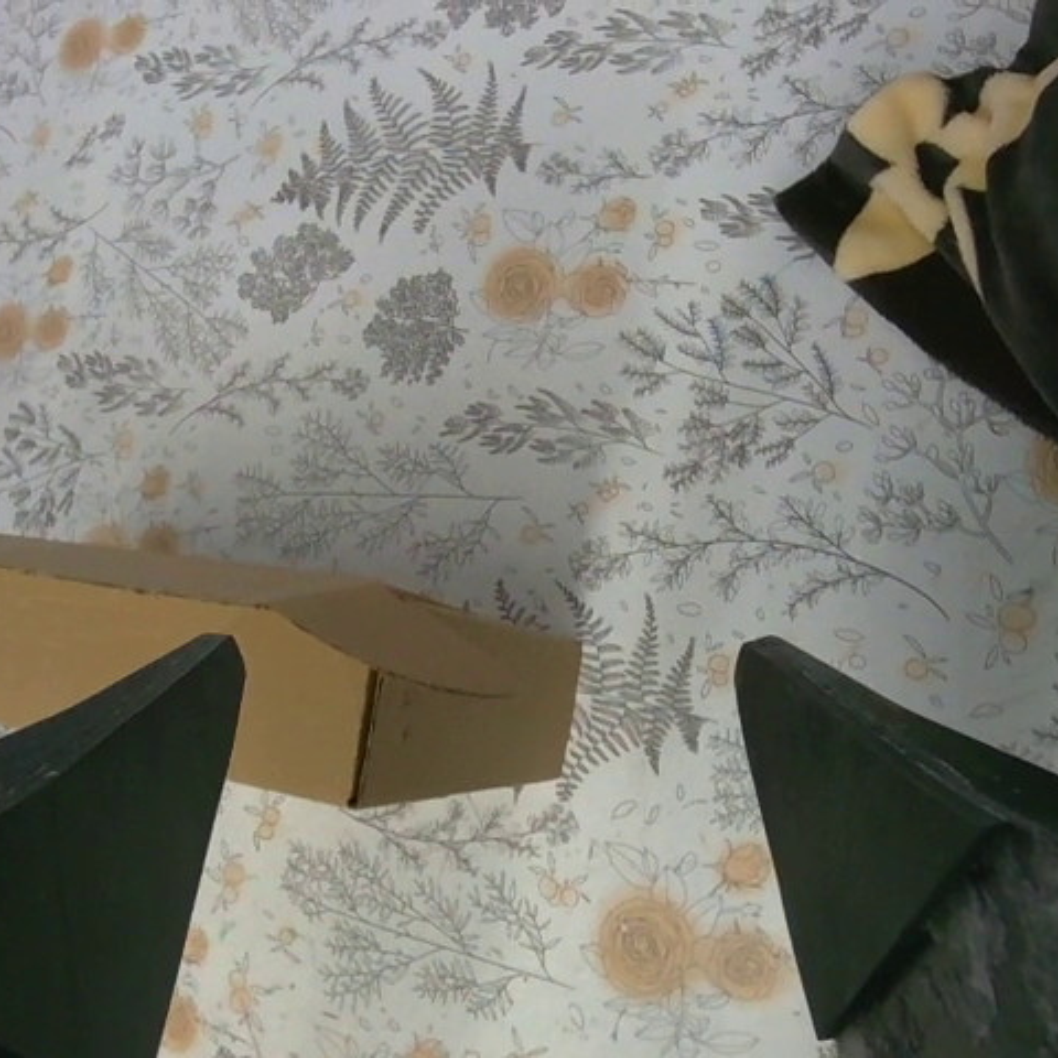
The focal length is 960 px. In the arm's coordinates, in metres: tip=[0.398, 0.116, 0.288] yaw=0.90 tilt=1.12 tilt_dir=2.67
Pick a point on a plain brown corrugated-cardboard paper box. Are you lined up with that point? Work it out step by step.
Plain brown corrugated-cardboard paper box: at (45, 605)
Going straight down, the gripper lands at: (746, 706)
Offset right in the picture: about -0.201 m
Offset up in the picture: about 0.032 m
Picture right, in the arm's axes = (cos(yaw), sin(yaw)) = (cos(0.90), sin(0.90)) = (0.622, 0.783)
Picture up, in the arm's axes = (-sin(yaw), cos(yaw)) = (-0.783, 0.622)
Move = offset right * picture right + offset up * picture up = -0.201 * (0.622, 0.783) + 0.032 * (-0.783, 0.622) = (-0.150, -0.137) m
New position = tip + move = (0.398, 0.116) + (-0.150, -0.137) = (0.248, -0.021) m
Length of the move = sqrt((-0.150)^2 + (-0.137)^2) = 0.203 m
Lined up (within 0.02 m)? 0.203 >= 0.02, so no
